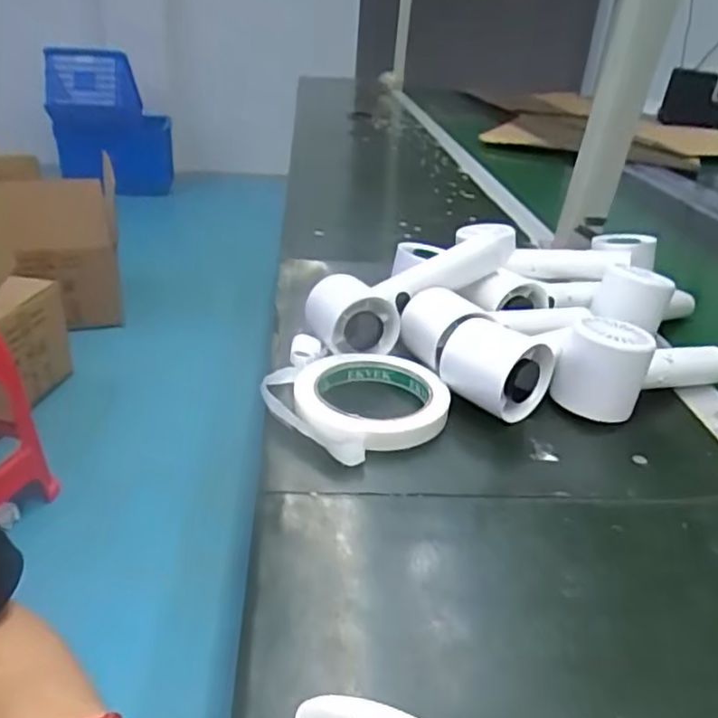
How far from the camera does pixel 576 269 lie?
599mm

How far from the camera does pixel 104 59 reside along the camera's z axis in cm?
253.3

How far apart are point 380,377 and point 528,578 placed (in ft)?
0.653

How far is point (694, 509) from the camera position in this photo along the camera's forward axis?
38.5 centimetres

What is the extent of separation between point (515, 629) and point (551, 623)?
0.065 feet

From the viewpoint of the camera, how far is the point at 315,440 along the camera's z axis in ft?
1.367

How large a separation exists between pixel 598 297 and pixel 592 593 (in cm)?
32.7

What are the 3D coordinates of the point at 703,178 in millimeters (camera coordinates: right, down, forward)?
(706, -367, 1403)

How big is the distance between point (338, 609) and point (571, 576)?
0.390ft

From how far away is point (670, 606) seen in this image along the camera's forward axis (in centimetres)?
31.2

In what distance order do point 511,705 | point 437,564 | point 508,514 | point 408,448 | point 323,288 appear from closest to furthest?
point 511,705 → point 437,564 → point 508,514 → point 408,448 → point 323,288

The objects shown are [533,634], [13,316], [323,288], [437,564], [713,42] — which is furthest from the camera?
[713,42]

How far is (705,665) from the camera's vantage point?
0.287 metres

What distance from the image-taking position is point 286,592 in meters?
0.313

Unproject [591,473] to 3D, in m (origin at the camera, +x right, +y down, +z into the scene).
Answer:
(0.144, 0.071, 0.412)

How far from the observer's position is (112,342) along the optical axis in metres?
1.911

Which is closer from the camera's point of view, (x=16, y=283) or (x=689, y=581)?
(x=689, y=581)

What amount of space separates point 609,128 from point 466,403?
1.272 feet

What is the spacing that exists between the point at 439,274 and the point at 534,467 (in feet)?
0.572

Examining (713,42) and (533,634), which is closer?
(533,634)

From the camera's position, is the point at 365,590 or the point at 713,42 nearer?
the point at 365,590

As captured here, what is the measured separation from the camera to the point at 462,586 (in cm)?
31.9

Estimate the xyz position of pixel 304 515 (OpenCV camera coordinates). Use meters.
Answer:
(-0.029, 0.085, 0.357)
